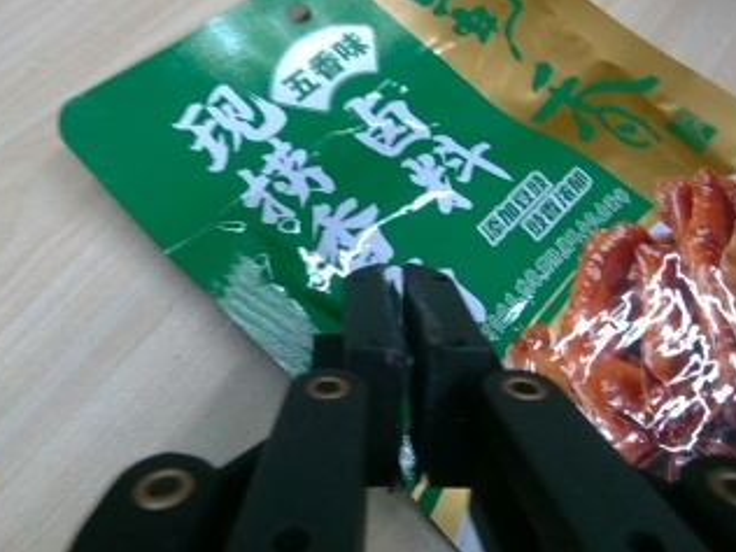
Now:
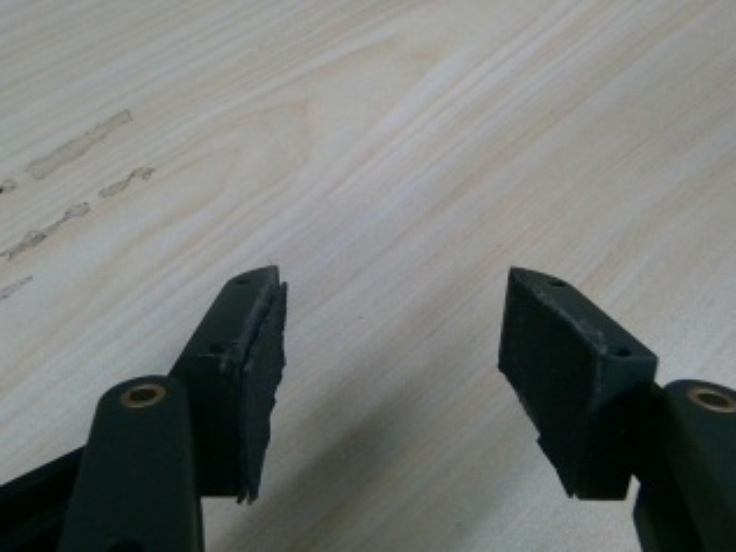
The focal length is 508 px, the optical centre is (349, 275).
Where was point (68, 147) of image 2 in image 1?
out of view
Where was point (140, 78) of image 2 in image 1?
out of view
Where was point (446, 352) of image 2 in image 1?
[272, 381]
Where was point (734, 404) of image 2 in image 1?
on the gripper
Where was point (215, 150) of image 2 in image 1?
out of view
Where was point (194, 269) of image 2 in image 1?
out of view
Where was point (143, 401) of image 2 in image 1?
on the gripper
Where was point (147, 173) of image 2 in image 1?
out of view
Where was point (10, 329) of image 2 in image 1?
out of view
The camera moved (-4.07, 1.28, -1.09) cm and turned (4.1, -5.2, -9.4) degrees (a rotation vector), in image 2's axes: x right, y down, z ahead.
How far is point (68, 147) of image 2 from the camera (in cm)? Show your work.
Match in image 1: out of view, so can't triangulate
Depth by eye ≈ 17.2 cm
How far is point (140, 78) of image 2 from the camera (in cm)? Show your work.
Match in image 1: out of view, so can't triangulate
Depth by eye ≈ 18.5 cm
